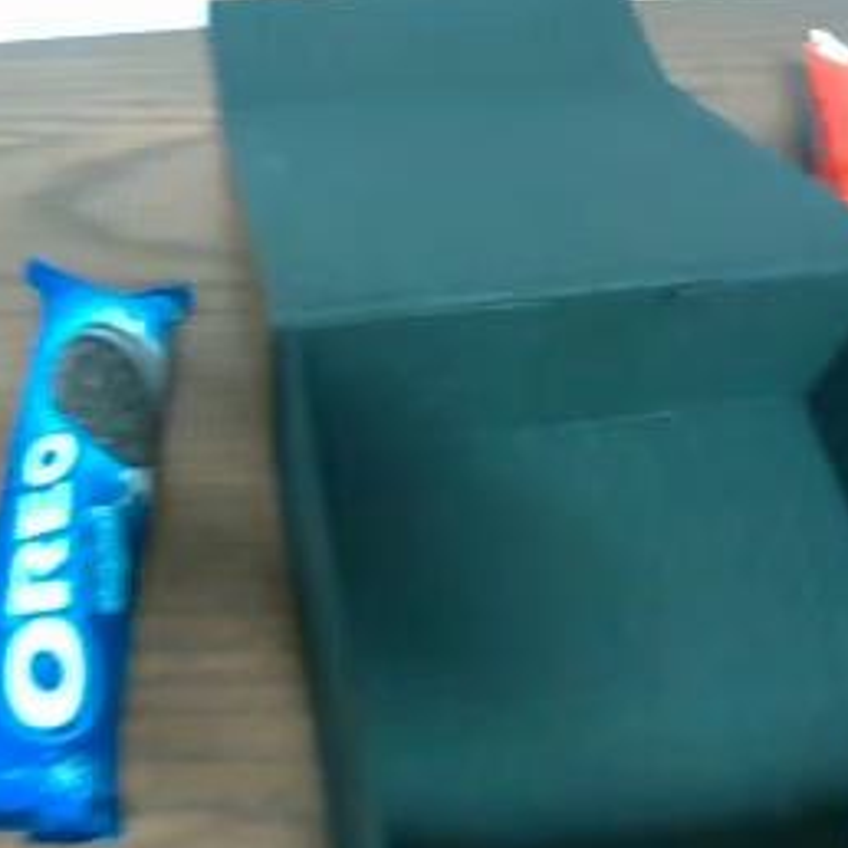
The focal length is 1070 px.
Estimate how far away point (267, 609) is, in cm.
34.1
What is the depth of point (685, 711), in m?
0.33
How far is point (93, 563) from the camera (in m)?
0.31
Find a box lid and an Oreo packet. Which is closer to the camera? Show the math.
Box lid: at (474, 156), depth ≈ 39.9 cm
Oreo packet: at (21, 770), depth ≈ 27.8 cm
Depths: 27.8 < 39.9
Closer to the camera: Oreo packet
